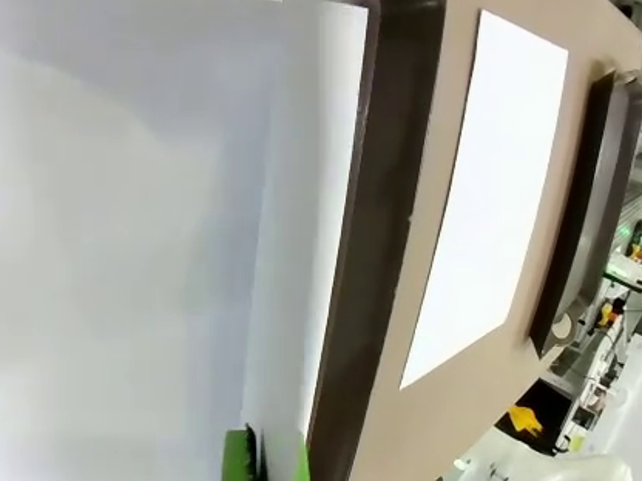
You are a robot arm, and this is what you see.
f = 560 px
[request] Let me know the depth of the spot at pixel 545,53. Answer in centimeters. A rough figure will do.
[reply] 45cm
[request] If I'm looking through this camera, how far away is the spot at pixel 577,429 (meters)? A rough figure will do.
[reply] 2.34m
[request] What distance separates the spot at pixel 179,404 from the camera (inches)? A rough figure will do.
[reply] 10in
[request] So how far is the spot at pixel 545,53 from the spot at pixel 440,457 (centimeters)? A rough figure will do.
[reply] 46cm
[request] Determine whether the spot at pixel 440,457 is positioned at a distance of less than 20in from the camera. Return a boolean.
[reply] false
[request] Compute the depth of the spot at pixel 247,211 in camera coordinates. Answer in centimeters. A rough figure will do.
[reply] 24cm
